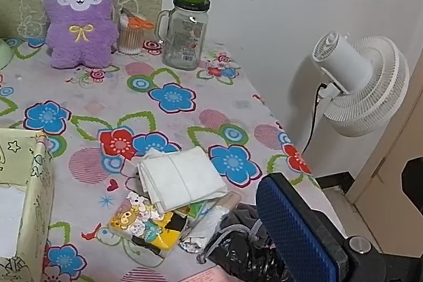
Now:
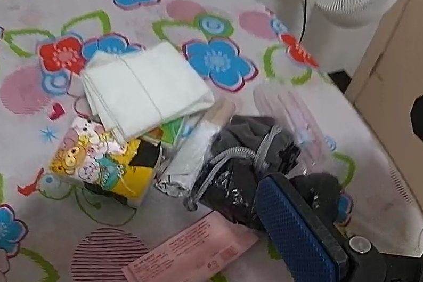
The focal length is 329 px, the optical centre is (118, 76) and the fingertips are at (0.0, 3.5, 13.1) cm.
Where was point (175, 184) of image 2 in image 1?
[194, 244]
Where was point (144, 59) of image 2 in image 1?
[183, 158]
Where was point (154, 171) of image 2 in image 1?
[179, 234]
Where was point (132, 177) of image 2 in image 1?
[166, 235]
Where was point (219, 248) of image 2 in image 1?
out of view
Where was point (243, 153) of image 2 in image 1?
[242, 229]
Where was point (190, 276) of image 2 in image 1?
out of view
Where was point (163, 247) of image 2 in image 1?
out of view
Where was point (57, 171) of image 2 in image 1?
[115, 226]
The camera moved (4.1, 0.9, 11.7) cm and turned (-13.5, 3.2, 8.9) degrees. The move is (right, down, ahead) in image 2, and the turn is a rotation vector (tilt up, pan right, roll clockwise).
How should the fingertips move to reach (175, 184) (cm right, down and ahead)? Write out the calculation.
Same point in image 1: (194, 244)
Lens distortion: too large to triangulate
Estimated depth ≈ 22.0 cm
Right of the camera ≈ 4.0 cm
Down from the camera ≈ 7.6 cm
Offset = (right, down, depth) − fingertips = (4.0, 7.6, 22.0) − (0.0, 3.5, 13.1) = (4.0, 4.1, 8.9) cm
Between the fingers? no
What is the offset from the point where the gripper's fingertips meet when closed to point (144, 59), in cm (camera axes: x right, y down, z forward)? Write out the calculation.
Same point in image 1: (183, 158)
Lens distortion: too large to triangulate
Estimated depth ≈ 26.5 cm
Right of the camera = (x − centre x) × depth ÷ focal length = (144 − 118) × 26.5 ÷ 329 = 2.1 cm
Down from the camera = (y − centre y) × depth ÷ focal length = (59 − 76) × 26.5 ÷ 329 = -1.4 cm
Offset = (right, down, depth) − fingertips = (2.1, -1.4, 26.5) − (0.0, 3.5, 13.1) = (2.1, -4.9, 13.4) cm
Between the fingers? no
